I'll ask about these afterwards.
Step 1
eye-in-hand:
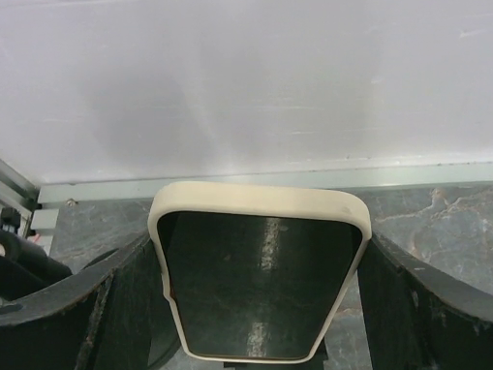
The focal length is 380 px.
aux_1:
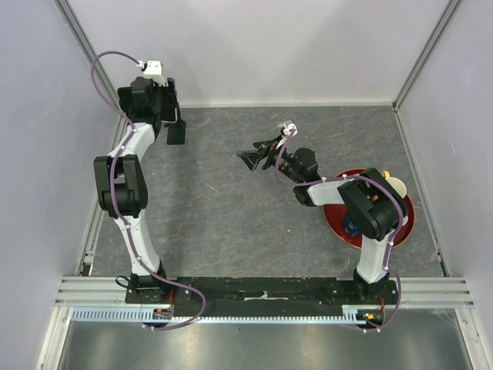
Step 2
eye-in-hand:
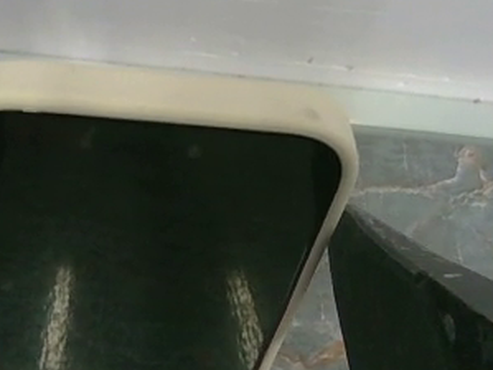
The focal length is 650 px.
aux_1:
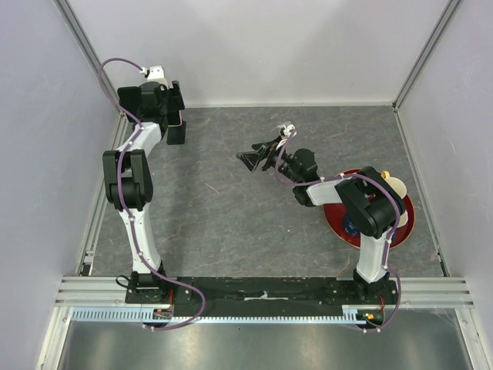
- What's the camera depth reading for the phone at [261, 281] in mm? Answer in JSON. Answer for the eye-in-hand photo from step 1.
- {"value_mm": 149}
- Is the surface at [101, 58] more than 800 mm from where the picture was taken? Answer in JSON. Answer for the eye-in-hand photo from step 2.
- {"value": false}
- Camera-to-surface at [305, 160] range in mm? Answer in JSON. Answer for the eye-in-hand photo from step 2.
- {"value_mm": 113}
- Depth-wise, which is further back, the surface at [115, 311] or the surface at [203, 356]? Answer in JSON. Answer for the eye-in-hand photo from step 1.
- {"value": "surface at [203, 356]"}
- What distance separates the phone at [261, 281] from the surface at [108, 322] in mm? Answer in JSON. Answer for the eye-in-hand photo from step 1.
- {"value_mm": 69}
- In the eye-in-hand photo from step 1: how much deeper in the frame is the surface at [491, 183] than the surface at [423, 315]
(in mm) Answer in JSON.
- {"value_mm": 274}
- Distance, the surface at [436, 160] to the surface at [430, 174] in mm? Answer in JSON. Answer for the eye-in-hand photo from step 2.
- {"value_mm": 8}
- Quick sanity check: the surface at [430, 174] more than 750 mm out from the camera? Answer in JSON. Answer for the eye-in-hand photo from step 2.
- {"value": false}
